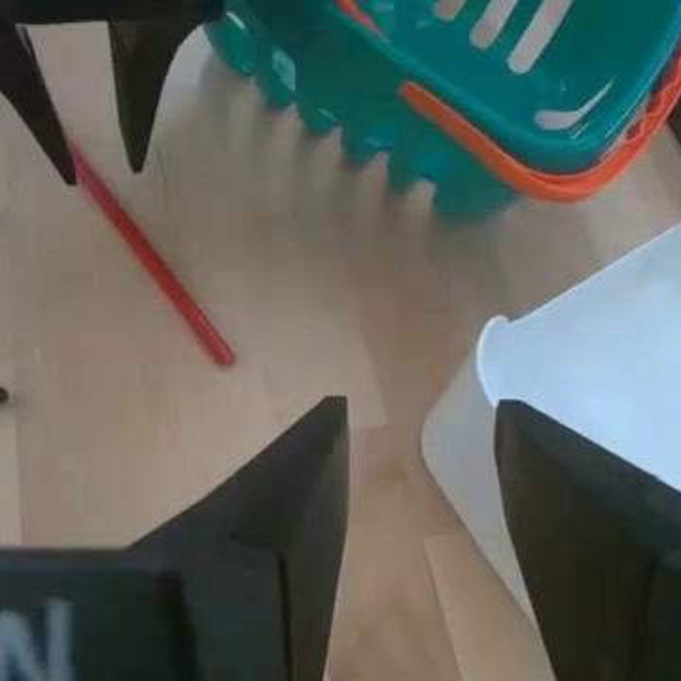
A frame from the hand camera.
How far away from the fingertips is the red pencil located at column 129, row 229, in mm? Answer: 202mm
What's the approach distance from the fingertips to the teal basket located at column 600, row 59, in mm? Answer: 246mm
What planar nudge makes the fingers point straight at the teal basket, in mm? Answer: right 111mm; up 80mm
